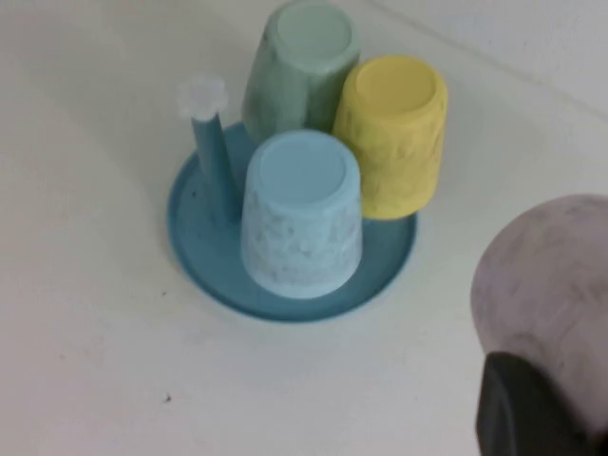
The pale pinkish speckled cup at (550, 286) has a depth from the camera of 0.109m.
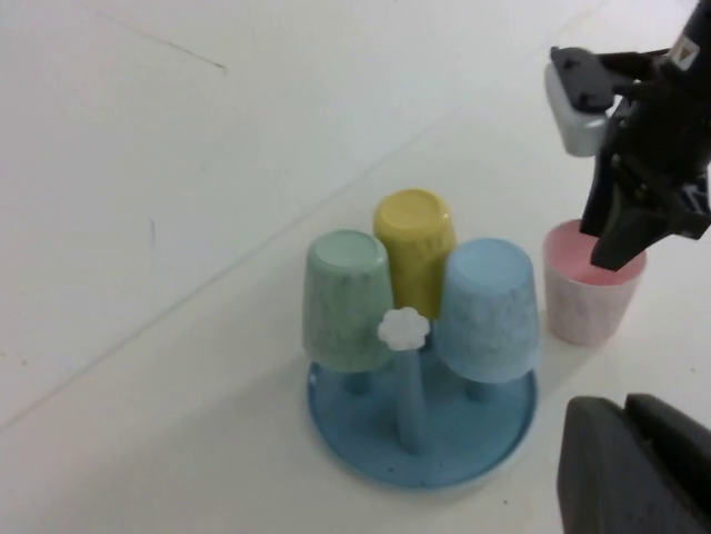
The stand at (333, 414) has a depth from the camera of 0.563m.
